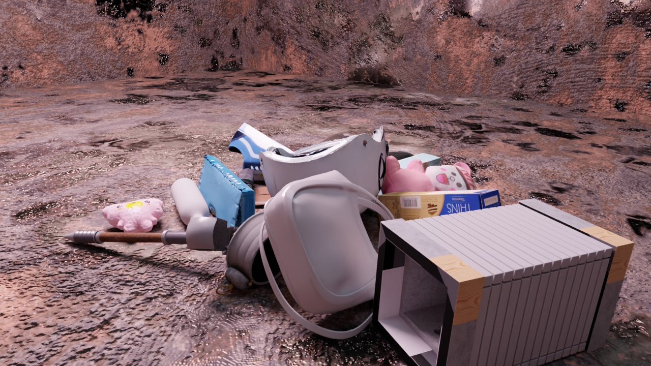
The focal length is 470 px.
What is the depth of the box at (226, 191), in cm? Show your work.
Endpoints: (202, 168), (254, 213)
Physical span: about 13.2 cm
Apparent span = sqrt((254 - 202)^2 + (213 - 168)^2) = 69 px
Depth = focal length * physical span / apparent span = 470 * 13.2 / 69 = 89.9 cm
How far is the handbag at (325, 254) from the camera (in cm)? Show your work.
Endpoints: (332, 170), (332, 338)
Physical span: about 23.5 cm
Apparent span = 338 - 170 = 168 px
Depth = focal length * physical span / apparent span = 470 * 23.5 / 168 = 65.7 cm
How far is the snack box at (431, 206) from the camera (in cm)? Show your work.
Endpoints: (386, 207), (500, 202)
Physical span: about 18.7 cm
Apparent span = sqrt((500 - 386)^2 + (207 - 202)^2) = 114 px
Depth = focal length * physical span / apparent span = 470 * 18.7 / 114 = 77.1 cm
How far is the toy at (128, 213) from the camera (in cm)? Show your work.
Endpoints: (104, 217), (163, 210)
Physical span: about 10.3 cm
Apparent span = sqrt((163 - 104)^2 + (217 - 210)^2) = 59 px
Depth = focal length * physical span / apparent span = 470 * 10.3 / 59 = 82.1 cm
